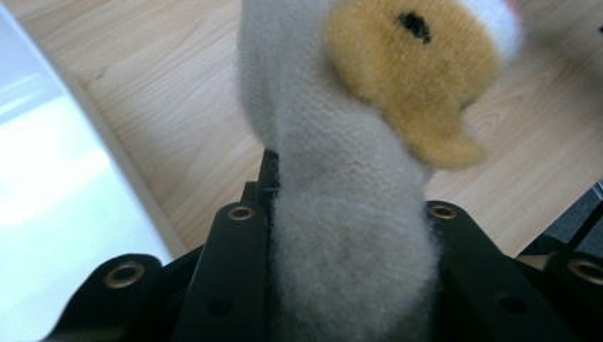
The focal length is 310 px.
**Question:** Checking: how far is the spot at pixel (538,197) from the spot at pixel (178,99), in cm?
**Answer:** 36.1 cm

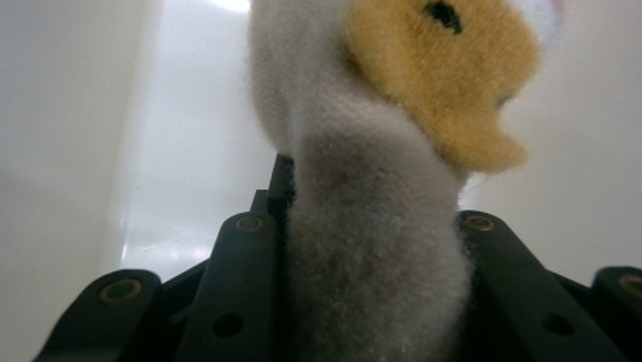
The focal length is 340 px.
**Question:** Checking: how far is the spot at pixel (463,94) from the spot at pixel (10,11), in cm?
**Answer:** 18.5 cm

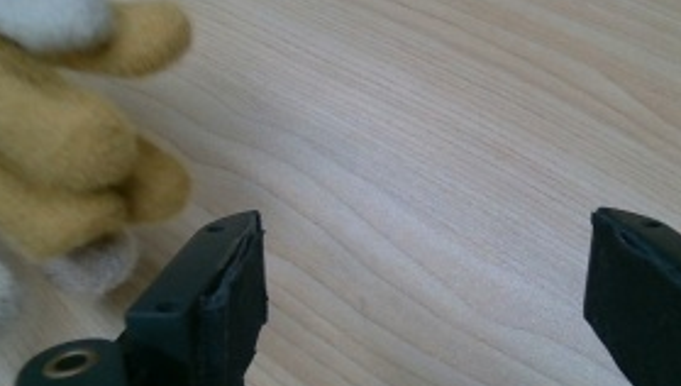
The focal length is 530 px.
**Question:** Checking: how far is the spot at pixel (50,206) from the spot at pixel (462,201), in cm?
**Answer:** 12.8 cm

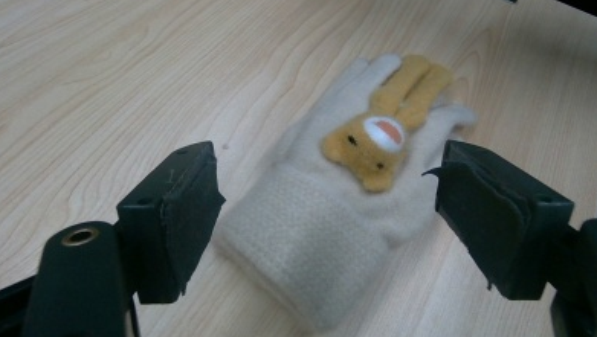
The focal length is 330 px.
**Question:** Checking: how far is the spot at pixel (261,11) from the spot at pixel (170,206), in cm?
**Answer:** 26.1 cm

